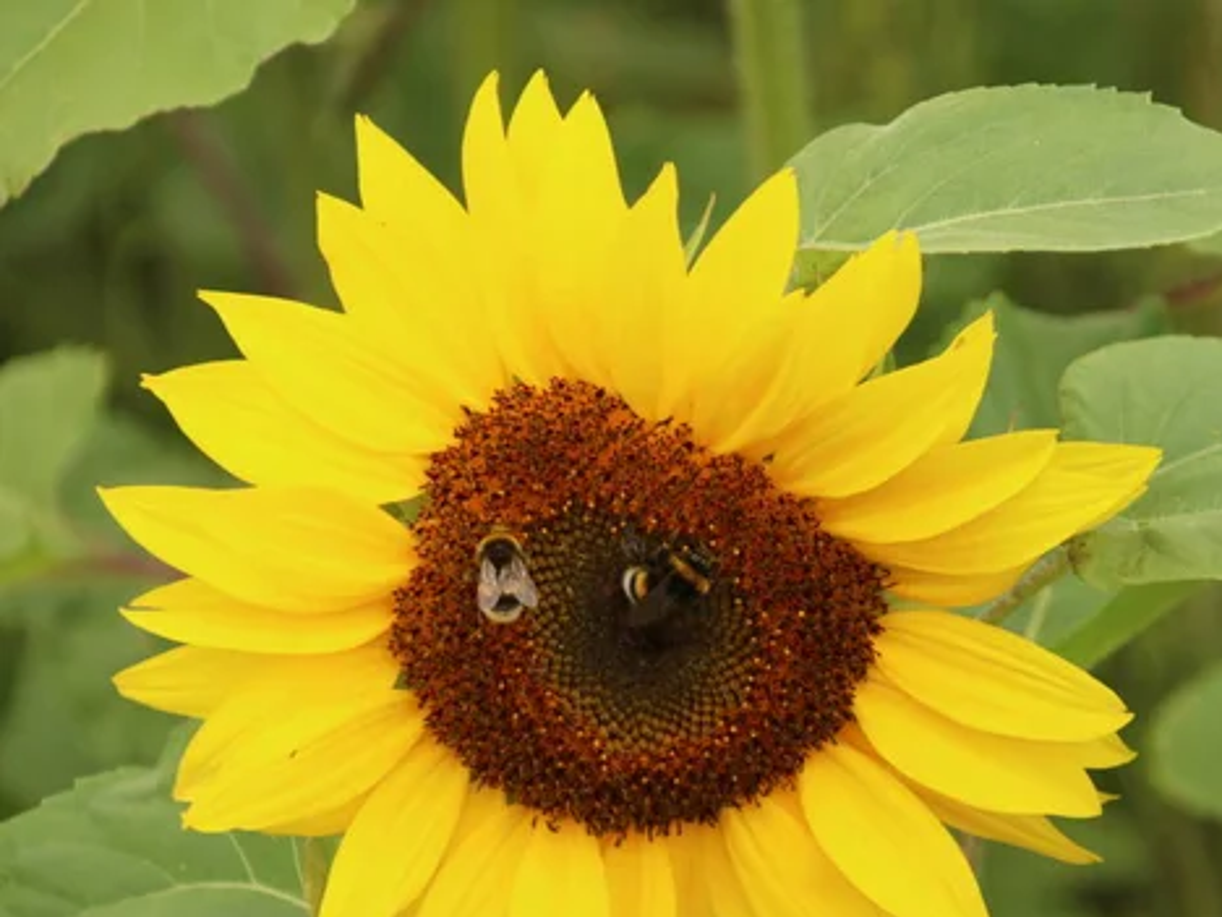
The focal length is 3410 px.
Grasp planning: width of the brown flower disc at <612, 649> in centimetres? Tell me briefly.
To fit around the brown flower disc at <612, 649>, the fingers should spread 8.6 centimeters.

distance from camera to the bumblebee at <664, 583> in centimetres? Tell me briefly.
The camera sees the bumblebee at <664, 583> at a depth of 62.1 centimeters.

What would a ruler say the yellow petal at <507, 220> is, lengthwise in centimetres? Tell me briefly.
End to end, the yellow petal at <507, 220> spans about 5.3 centimeters.

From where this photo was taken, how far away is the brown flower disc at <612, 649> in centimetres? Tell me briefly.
The range from the camera to the brown flower disc at <612, 649> is 64.6 centimeters.

